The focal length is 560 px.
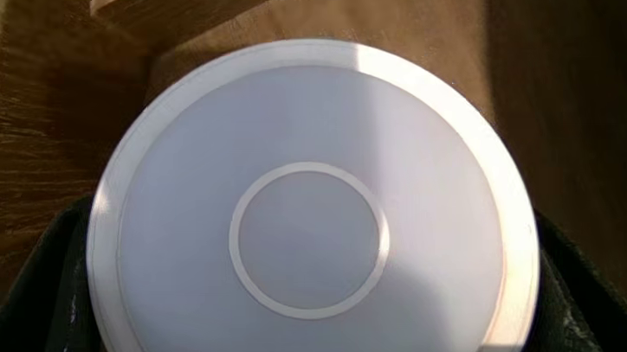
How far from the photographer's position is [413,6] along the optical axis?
0.190 meters

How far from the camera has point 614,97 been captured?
0.191 metres

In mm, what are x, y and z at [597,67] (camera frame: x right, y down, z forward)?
(87, -33, 191)

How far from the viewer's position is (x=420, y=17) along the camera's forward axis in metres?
0.190

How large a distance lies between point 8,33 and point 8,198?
1.43 inches

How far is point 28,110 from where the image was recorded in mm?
125

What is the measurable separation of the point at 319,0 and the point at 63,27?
87 millimetres

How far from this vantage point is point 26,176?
126 mm

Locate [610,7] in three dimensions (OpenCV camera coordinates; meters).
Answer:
(0.090, -0.051, 0.190)

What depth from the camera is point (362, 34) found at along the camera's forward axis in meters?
0.191

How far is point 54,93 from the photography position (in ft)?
0.442

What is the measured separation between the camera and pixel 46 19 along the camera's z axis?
0.126 m

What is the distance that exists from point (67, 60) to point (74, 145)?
0.023 meters

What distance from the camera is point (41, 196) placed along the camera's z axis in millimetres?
132

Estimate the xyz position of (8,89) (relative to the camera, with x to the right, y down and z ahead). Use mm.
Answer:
(-68, -19, 118)

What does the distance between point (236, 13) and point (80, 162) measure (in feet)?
0.240

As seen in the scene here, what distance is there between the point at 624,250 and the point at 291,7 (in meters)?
0.133

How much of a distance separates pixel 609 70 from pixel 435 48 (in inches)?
2.09
